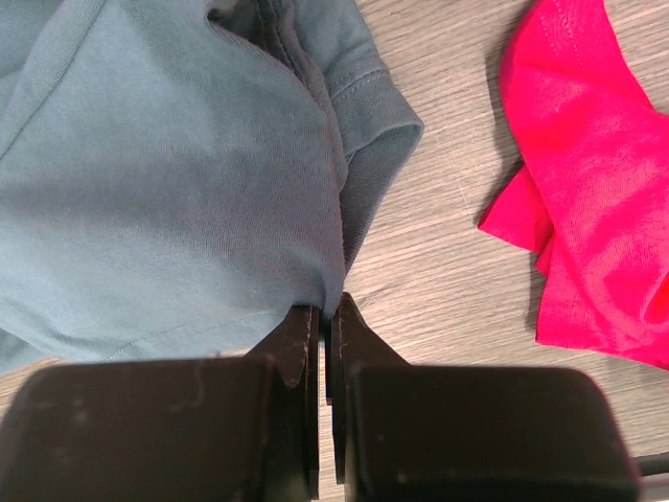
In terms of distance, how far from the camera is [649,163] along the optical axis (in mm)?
143

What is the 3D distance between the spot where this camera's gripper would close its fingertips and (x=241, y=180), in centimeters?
5.3

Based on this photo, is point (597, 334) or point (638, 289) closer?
point (638, 289)

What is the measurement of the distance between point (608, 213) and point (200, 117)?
157 mm

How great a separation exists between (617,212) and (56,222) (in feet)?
0.705

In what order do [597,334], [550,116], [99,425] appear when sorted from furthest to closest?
[597,334], [550,116], [99,425]

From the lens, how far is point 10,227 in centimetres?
16.2

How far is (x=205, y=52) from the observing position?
0.140m

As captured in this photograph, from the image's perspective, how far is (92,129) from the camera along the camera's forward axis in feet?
0.520

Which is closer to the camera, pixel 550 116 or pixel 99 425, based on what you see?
pixel 99 425

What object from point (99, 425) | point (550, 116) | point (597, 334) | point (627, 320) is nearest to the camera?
point (99, 425)

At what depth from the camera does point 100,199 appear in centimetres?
15.7

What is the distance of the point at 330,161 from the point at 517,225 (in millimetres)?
94

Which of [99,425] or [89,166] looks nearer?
[99,425]

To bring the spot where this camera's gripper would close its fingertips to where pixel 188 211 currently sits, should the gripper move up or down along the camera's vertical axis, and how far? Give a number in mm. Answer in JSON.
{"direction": "up", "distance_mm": 32}

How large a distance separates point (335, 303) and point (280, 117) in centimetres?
6.8

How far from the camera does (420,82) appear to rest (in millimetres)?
166

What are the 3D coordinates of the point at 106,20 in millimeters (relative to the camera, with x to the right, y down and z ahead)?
(-81, -81, 142)

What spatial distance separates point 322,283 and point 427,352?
111 mm

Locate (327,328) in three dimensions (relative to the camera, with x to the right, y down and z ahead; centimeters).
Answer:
(-0.2, 2.0, 10.5)

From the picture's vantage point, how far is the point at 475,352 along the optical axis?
0.715ft

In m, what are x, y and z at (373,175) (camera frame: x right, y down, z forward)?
(0.015, -0.030, 0.161)

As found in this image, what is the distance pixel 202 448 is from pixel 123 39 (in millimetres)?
158

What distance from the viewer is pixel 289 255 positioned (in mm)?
135

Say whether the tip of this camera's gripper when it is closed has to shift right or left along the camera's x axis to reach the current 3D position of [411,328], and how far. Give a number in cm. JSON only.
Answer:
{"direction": "right", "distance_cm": 4.2}

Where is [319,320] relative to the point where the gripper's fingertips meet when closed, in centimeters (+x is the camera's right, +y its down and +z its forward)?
(-0.2, 0.1, -3.9)

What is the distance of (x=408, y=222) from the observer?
191 mm
